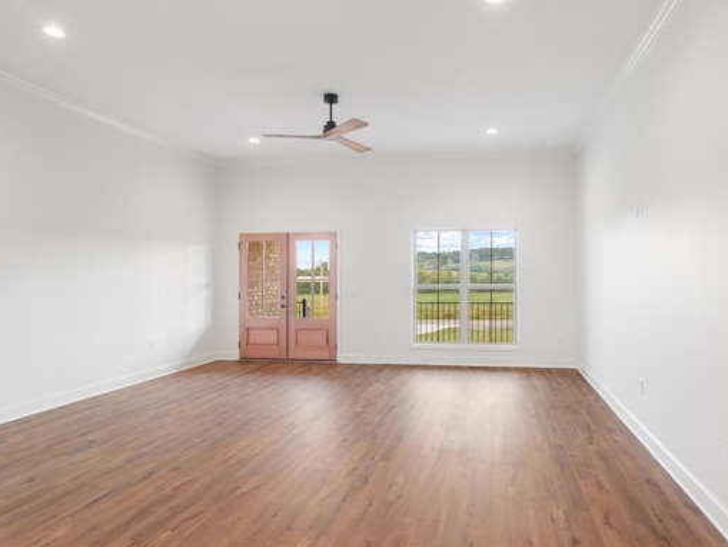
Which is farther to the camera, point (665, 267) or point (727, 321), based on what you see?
point (665, 267)

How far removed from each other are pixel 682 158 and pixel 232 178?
674 centimetres

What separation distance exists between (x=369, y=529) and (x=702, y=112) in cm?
282

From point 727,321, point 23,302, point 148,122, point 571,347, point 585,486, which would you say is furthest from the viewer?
point 571,347

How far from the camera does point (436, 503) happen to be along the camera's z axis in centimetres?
300

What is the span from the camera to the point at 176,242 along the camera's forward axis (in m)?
7.47

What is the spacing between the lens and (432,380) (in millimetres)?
6743

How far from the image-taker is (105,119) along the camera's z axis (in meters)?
6.05

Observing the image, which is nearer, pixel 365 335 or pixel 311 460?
pixel 311 460

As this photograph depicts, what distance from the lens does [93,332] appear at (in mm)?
5888

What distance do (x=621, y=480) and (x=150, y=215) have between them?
5949mm

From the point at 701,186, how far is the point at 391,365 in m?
5.50

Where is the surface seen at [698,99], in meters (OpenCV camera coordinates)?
(1.86, -0.97, 2.94)

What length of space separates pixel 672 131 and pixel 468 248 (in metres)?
4.62

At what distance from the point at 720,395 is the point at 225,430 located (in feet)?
11.6

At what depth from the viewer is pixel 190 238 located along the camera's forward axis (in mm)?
7832

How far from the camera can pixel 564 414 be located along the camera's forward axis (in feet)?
16.2

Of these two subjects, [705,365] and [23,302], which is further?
[23,302]

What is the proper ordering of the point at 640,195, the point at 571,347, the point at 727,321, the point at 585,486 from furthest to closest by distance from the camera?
the point at 571,347, the point at 640,195, the point at 585,486, the point at 727,321

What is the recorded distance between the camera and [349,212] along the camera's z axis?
8.18 m

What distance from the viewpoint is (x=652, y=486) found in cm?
320

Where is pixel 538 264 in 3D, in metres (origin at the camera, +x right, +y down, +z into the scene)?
(2.50, -0.13, 7.64)

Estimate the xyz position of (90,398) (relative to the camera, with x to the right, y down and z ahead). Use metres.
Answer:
(-2.87, 1.32, 5.71)
